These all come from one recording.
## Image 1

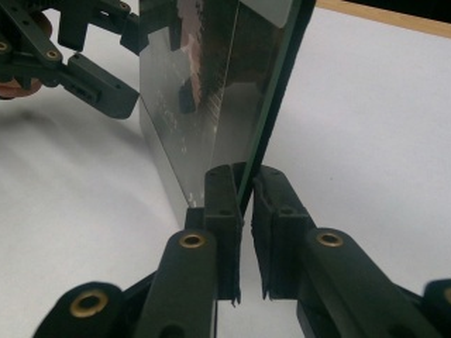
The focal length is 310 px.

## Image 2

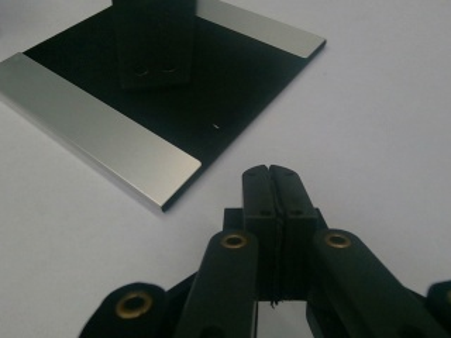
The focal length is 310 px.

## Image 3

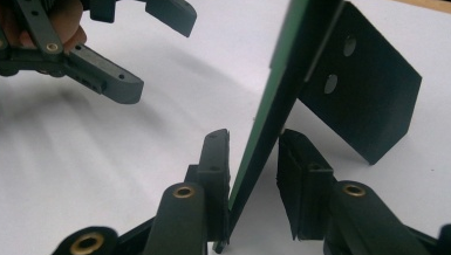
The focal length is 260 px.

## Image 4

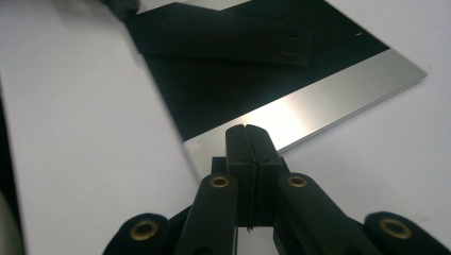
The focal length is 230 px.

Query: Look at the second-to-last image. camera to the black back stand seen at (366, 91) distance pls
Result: 142mm.
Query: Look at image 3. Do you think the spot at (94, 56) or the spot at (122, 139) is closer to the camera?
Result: The spot at (94, 56).
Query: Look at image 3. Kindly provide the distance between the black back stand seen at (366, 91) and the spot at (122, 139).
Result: 181mm.
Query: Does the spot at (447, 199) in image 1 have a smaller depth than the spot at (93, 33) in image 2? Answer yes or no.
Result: Yes.
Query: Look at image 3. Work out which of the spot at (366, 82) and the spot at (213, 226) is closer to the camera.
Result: The spot at (213, 226).
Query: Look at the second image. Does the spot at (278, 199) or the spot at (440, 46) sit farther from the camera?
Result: The spot at (440, 46).
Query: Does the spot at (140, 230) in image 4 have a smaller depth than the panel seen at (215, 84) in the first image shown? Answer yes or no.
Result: Yes.
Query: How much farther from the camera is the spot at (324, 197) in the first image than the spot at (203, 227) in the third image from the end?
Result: 58mm.
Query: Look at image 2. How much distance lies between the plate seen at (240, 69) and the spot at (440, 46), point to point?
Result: 144mm.
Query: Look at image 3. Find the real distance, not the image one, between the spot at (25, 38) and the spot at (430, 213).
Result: 264mm.
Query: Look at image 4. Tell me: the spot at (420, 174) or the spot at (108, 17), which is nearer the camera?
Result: The spot at (420, 174).
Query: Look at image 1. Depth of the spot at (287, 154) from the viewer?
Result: 221mm.
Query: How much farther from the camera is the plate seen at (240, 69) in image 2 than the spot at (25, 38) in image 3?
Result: 40mm.
